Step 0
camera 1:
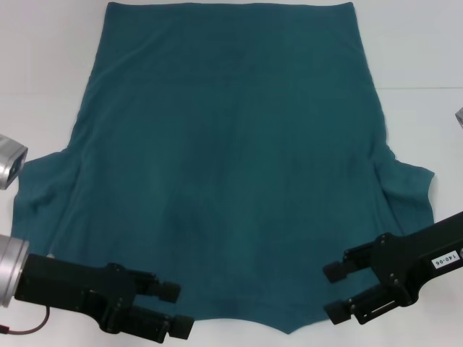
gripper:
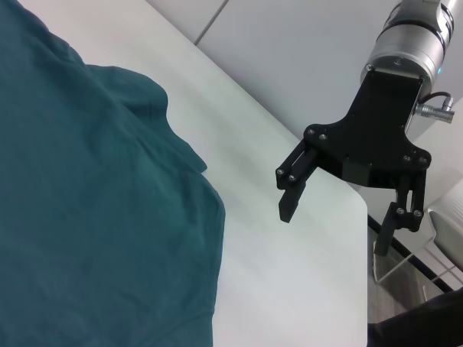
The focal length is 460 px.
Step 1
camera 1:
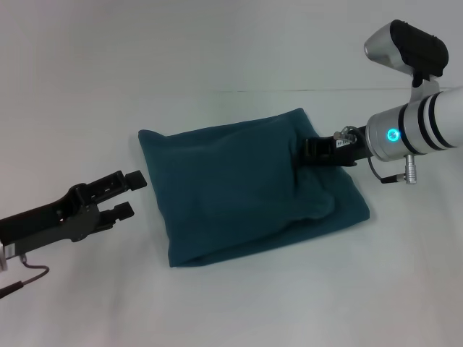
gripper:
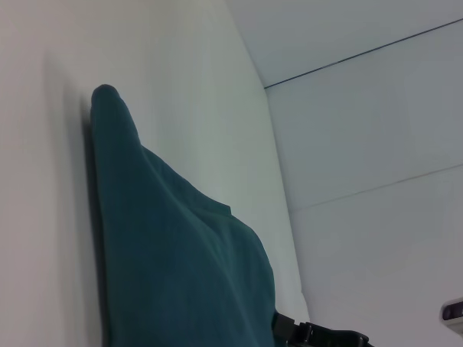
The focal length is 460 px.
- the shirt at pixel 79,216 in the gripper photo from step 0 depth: 33.0 centimetres
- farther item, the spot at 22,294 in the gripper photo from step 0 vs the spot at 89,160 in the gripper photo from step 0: The spot at 89,160 in the gripper photo from step 0
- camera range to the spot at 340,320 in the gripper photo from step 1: 88.8 centimetres
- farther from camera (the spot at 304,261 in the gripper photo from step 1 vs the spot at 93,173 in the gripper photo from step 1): The spot at 304,261 in the gripper photo from step 1
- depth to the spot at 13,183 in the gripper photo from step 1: 22.0 centimetres
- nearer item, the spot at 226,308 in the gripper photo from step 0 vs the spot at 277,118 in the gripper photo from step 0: The spot at 226,308 in the gripper photo from step 0
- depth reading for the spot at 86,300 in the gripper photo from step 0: 28.5 centimetres
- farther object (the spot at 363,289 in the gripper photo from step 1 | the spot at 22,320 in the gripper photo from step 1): The spot at 363,289 in the gripper photo from step 1
